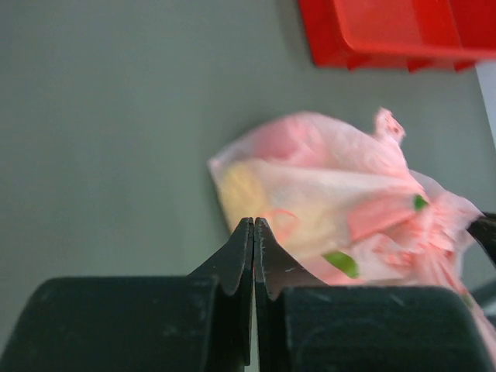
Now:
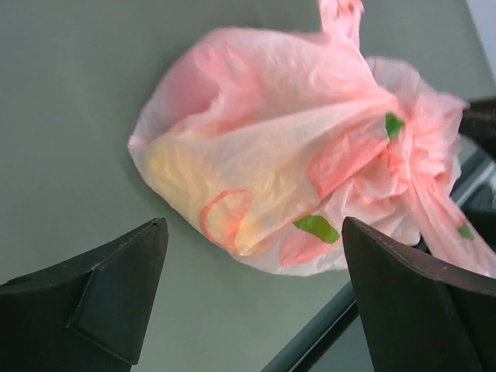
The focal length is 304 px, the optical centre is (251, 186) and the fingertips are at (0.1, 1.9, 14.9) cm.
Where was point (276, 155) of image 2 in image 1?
[328, 196]
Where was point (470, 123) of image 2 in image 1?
[482, 228]
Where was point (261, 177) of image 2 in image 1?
[310, 210]
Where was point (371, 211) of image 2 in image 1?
[388, 268]
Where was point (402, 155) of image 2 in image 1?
[423, 225]
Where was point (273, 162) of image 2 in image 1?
[324, 200]
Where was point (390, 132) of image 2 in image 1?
[416, 207]
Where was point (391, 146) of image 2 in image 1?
[416, 217]
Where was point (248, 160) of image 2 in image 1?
[306, 192]
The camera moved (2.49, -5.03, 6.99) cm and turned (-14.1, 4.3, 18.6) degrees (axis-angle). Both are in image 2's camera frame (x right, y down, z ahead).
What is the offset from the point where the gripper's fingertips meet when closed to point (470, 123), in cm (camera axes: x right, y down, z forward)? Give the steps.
Match in image 1: (482, 228)
Lens distortion: small
Without the rotation = (482, 228) rotated by (14.1, -4.3, -18.6) degrees = (443, 83)
Disparity in y = 83 - 123 = -40 px
Pixels from centre = 83 - 186 = -103 px
Depth = (focal length × move down - pixels from centre × move ahead) / disparity = (304 × (-5.03) - (-103) × 6.99) / (-40) = (-1529.12 - (-719.97)) / (-40) = -809.15 / (-40) = 20.2 cm
Right of the camera ≈ 14.8 cm
Down from the camera ≈ -4.3 cm
Offset = (right, down, depth) - fingertips = (14.8, -4.3, 20.2) - (0.1, 1.9, 14.9) = (14.7, -6.2, 5.3) cm
Is that point where the fingertips would close? no
